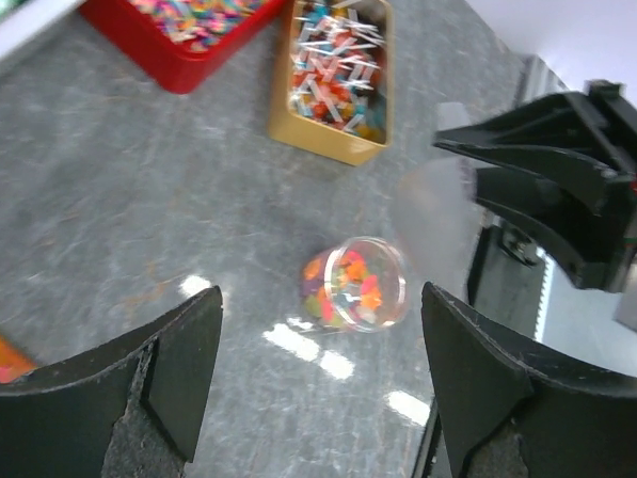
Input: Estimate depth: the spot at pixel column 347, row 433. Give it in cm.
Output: roughly 38.1 centimetres
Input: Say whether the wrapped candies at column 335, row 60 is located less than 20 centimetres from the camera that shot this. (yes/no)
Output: no
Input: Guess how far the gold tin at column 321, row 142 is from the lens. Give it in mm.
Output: roughly 413 millimetres
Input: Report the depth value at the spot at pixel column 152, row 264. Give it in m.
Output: roughly 0.332 metres
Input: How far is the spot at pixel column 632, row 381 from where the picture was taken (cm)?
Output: roughly 6.6 centimetres
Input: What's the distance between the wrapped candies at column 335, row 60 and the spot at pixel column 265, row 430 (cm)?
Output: roughly 37.4 centimetres
